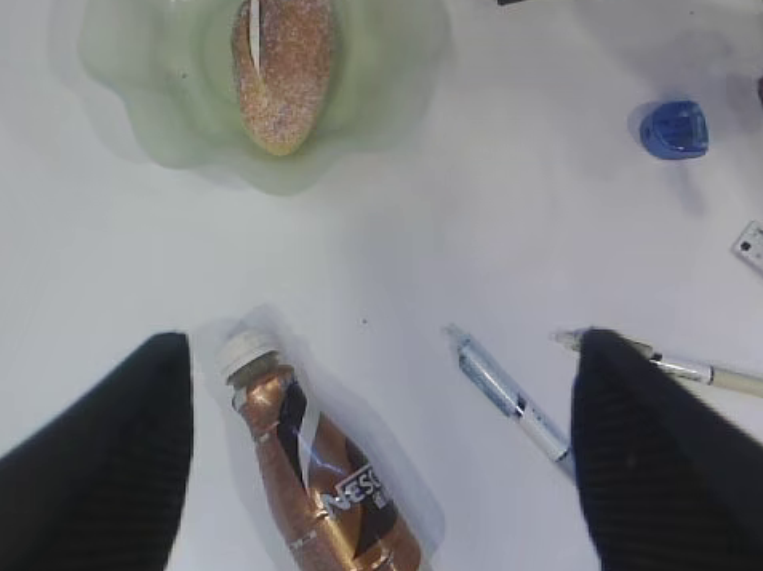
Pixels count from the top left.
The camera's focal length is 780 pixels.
> What is the lateral distance, with direction, from the gripper tips to the coffee bottle at pixel (328,496) in inches? Positive means right.
-0.9
> How far in front of the end effector tip, along its axis, is the coffee bottle at pixel (328,496) in inches?
8.2
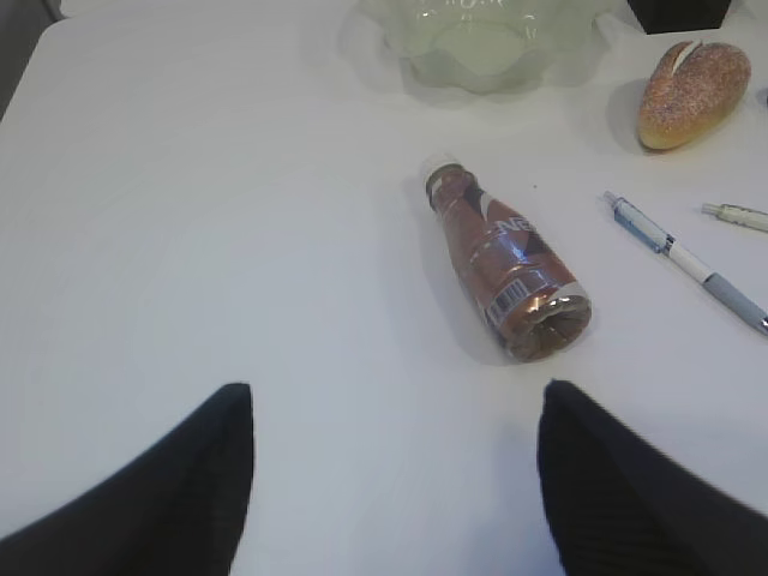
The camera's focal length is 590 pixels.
> What is the lateral distance, with direction, from the gripper tips to the blue-grip pen in inches? Use signs: + is right.
+7.7
> How far in front of the end effector tip, along its axis, is the coffee bottle in inches?
8.5
